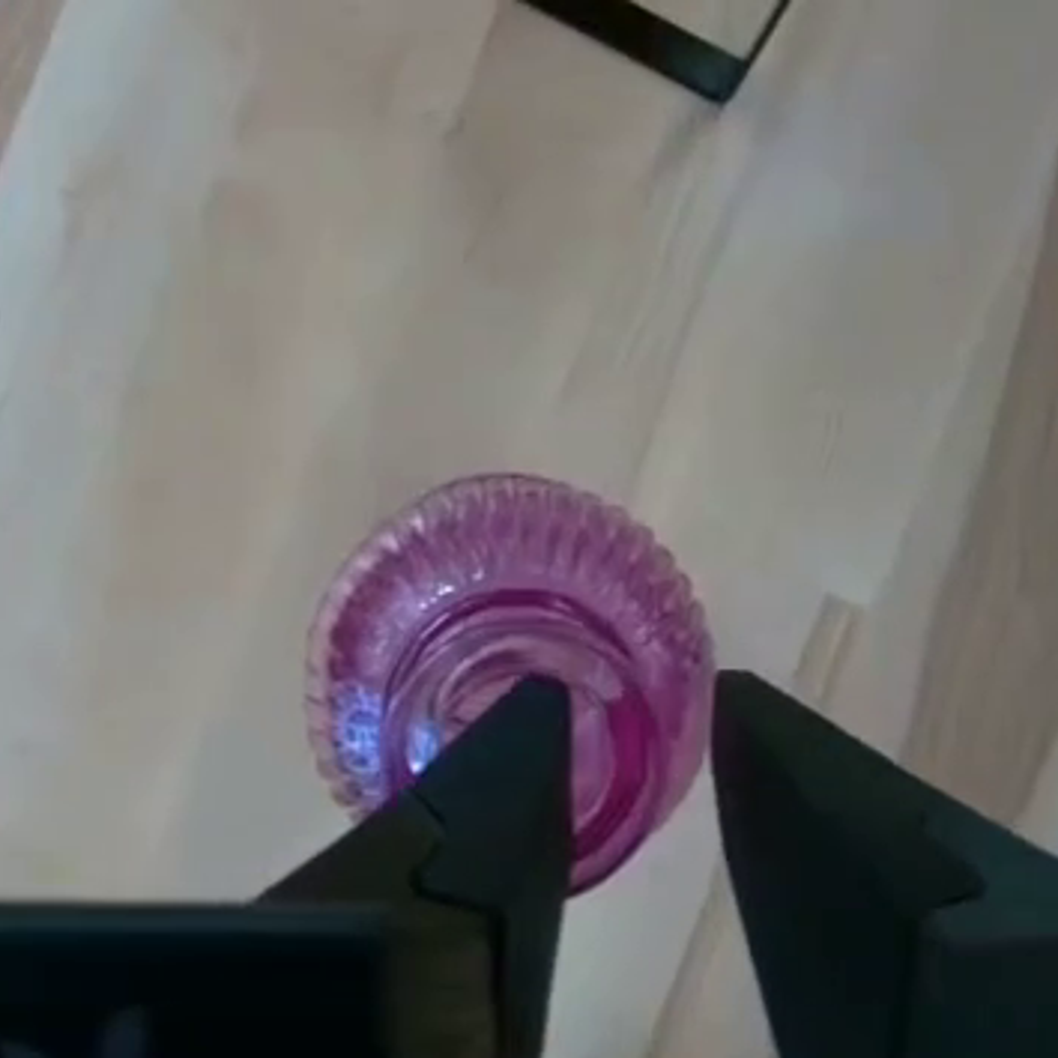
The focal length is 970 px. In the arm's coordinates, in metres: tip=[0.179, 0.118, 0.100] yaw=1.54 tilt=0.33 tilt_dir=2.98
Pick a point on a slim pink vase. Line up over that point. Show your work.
Slim pink vase: at (509, 581)
Spot straight below the gripper: (654, 714)
Error right in the image ~ -0.016 m
Error up in the image ~ 0.015 m
Image right, in the arm's axes = (cos(yaw), sin(yaw)) = (cos(1.54), sin(1.54)) = (0.031, 1.000)
Image up, in the arm's axes = (-sin(yaw), cos(yaw)) = (-1.000, 0.031)
Move = error right * image right + error up * image up = -0.016 * (0.031, 1.000) + 0.015 * (-1.000, 0.031) = (-0.015, -0.016) m
Target = tip + move = (0.179, 0.118) + (-0.015, -0.016) = (0.164, 0.102) m
Distance to move = sqrt((-0.015)**2 + (-0.016)**2) = 0.022 m
Already lined up (within 0.02 m)? 0.022 >= 0.02, so no
